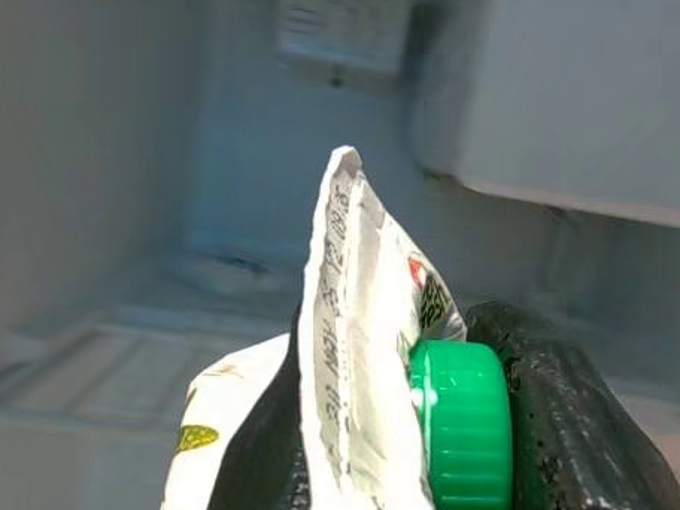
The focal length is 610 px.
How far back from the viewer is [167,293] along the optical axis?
0.360 metres

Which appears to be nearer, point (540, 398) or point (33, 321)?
point (540, 398)

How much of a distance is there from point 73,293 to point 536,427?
0.271 m

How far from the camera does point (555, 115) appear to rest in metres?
0.199

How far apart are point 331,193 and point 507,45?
13.9 centimetres

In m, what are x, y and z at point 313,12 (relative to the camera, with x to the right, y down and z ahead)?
(-0.017, -0.156, 0.392)

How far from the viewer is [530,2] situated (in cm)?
19.3

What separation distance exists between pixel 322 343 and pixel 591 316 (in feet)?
1.415

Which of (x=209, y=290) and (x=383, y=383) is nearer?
(x=383, y=383)

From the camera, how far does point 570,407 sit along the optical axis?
6.4 cm

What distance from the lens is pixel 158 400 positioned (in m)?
0.246

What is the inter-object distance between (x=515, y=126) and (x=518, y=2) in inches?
1.55

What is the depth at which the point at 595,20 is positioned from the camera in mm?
193

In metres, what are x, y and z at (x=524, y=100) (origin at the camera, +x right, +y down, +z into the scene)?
(0.062, -0.052, 0.199)

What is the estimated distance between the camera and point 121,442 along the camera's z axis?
0.233m

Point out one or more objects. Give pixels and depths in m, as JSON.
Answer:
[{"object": "white carton", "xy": [354, 357], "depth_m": 0.069}, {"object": "green screw cap", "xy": [464, 449], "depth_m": 0.067}]

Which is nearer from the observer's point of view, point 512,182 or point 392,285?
point 392,285

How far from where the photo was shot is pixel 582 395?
0.065 meters
